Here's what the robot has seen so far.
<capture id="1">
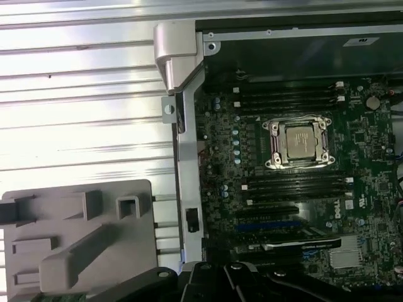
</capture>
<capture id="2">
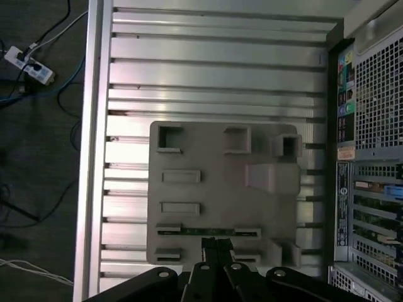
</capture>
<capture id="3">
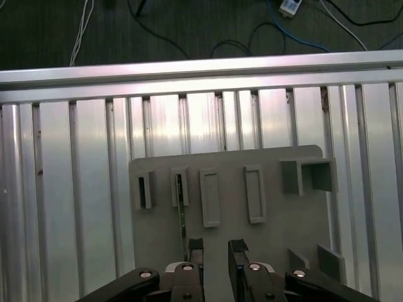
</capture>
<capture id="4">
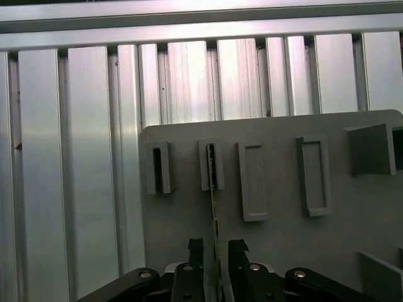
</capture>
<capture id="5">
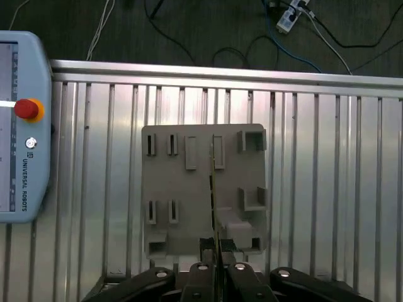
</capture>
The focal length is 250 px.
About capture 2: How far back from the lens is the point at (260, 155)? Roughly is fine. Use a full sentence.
Looking through the camera, the point at (260, 155) is about 0.37 metres away.
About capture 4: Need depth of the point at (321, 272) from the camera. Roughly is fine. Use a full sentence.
The distance from the camera to the point at (321, 272) is 0.19 metres.
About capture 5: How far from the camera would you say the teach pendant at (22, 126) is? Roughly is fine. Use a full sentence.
From the lens, the teach pendant at (22, 126) is about 0.38 metres away.
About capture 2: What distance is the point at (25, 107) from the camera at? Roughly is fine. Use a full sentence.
Along the camera's viewing axis, the point at (25, 107) is 1.20 metres out.
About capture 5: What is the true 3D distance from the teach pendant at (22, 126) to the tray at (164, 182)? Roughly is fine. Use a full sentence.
Taking depth into account, the teach pendant at (22, 126) and the tray at (164, 182) are 0.23 metres apart.
